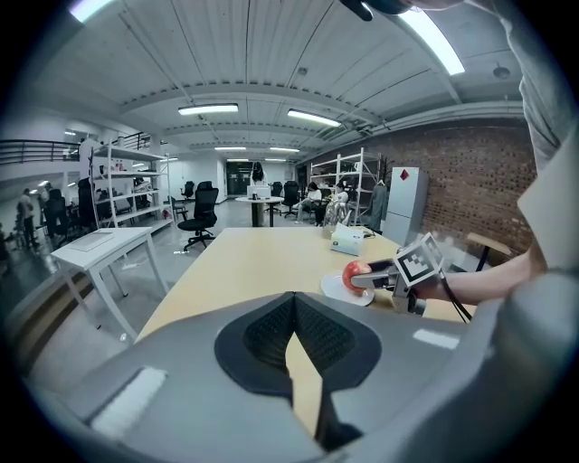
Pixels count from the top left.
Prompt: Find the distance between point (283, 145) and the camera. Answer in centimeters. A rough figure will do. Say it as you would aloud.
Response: four hundred eighty-eight centimetres

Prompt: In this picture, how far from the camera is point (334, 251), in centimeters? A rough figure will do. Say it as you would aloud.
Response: fifty-nine centimetres

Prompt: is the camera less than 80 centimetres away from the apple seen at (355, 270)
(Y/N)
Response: Y

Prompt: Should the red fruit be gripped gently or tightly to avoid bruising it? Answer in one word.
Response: Gently

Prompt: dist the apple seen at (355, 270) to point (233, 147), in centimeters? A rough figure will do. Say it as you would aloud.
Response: five hundred fifty-eight centimetres

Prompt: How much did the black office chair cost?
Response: The photo can't show what the chair cost.

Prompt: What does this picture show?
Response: A wide-angle view from a gripper shows a light wooden table in a large, bright workspace with office chairs, shelves and a brick wall.

